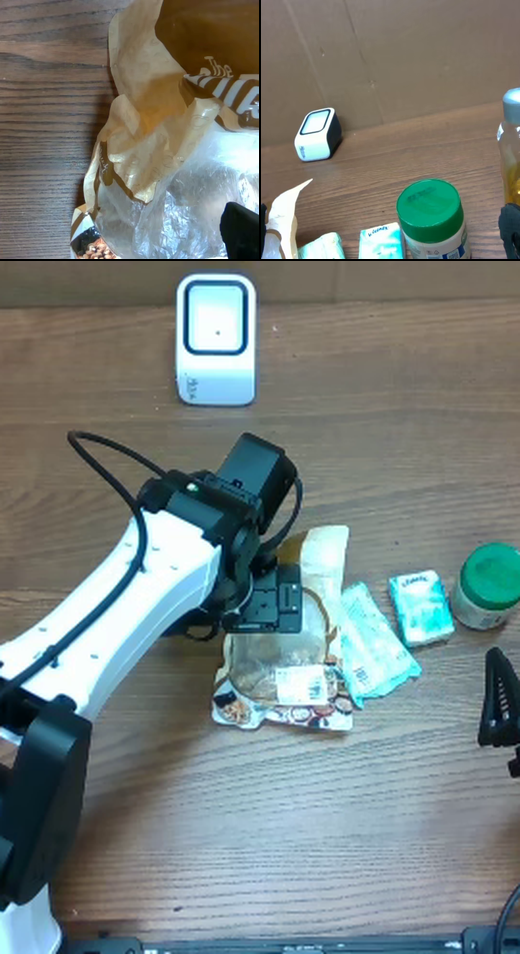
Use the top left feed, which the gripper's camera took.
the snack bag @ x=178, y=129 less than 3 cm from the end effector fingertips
nope

